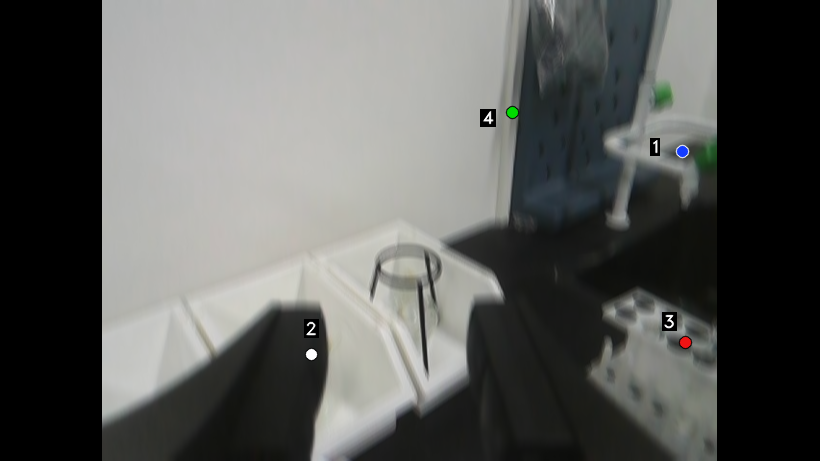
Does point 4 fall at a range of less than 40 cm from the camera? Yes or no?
No.
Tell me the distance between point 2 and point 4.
82.1 cm.
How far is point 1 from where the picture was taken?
134.8 cm.
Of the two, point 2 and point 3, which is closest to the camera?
Point 2.
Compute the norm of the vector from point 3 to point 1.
103.9 cm.
